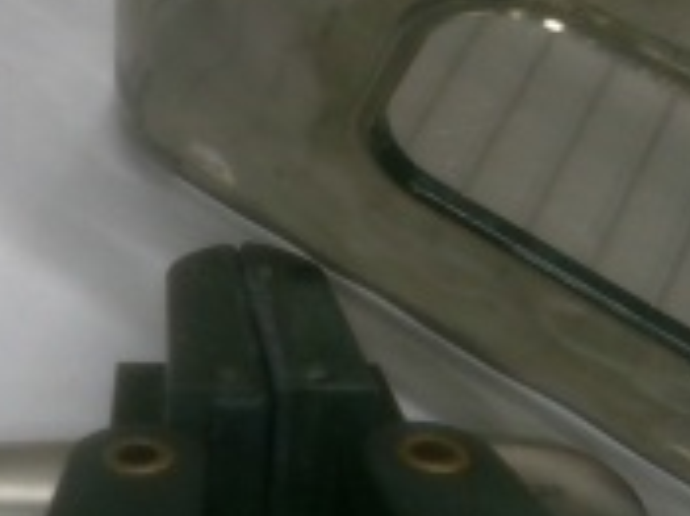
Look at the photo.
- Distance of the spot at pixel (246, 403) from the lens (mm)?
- Roughly 71 millimeters.
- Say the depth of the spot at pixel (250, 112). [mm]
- Its depth is about 97 millimeters.
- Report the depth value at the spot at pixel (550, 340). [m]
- The depth is 0.109 meters.
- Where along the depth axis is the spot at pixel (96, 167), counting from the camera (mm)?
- It's roughly 119 millimeters from the lens.
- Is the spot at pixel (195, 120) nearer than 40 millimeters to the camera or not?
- nope
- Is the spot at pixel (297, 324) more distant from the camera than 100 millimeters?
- nope
